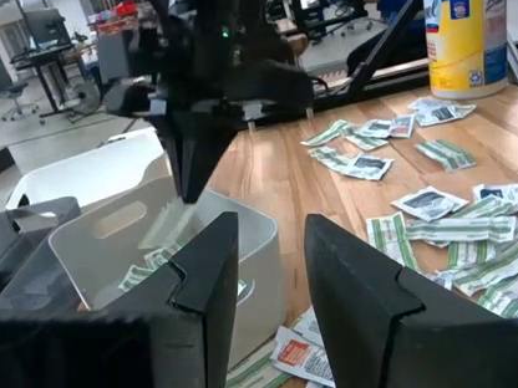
In the image, which direction should the white packet at pixel <430, 203> be nudged to increase its distance from the orange label at pixel <294, 352>, left or right?
right
What sign is the white packet at pixel <430, 203>'s horizontal offset from centre if rightward counts as positive, positive or negative?
positive
